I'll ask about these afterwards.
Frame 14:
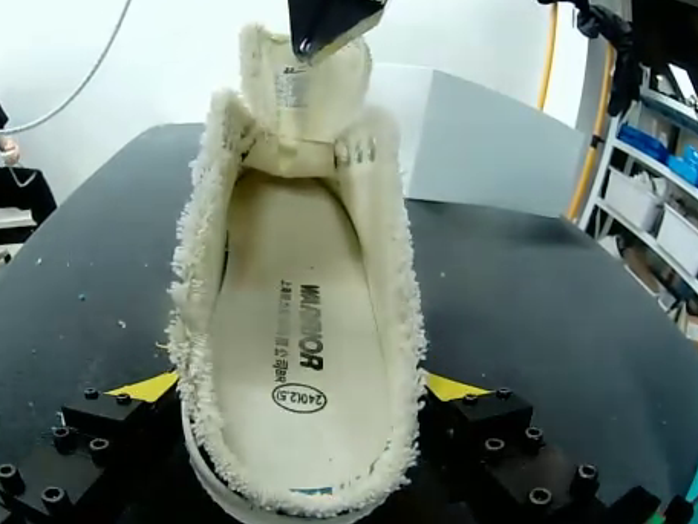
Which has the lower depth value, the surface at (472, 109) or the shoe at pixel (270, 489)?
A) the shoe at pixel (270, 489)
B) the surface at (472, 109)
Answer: A
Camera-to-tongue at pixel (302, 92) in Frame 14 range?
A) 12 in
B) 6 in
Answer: B
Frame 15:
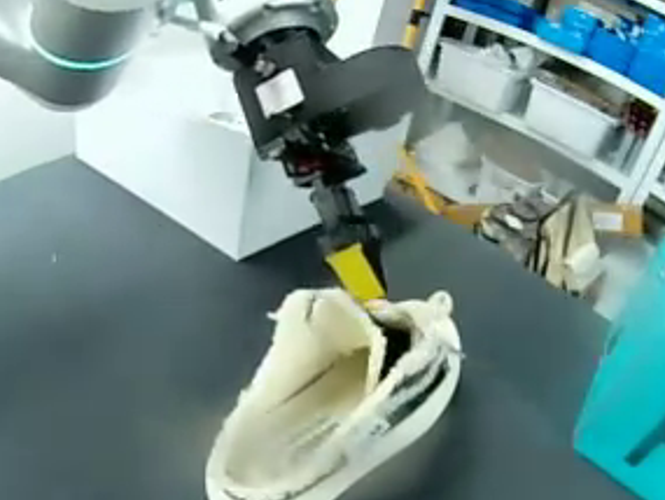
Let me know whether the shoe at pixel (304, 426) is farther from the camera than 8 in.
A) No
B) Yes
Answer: B
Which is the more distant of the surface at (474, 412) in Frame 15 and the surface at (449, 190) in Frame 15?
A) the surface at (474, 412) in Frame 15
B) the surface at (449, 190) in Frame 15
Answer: B
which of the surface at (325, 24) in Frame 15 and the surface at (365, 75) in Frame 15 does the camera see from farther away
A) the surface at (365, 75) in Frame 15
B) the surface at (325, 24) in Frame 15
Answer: B
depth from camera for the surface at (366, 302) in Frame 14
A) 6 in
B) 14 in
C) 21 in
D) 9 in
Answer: A
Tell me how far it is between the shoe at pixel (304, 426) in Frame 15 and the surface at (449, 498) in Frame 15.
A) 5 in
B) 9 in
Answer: A
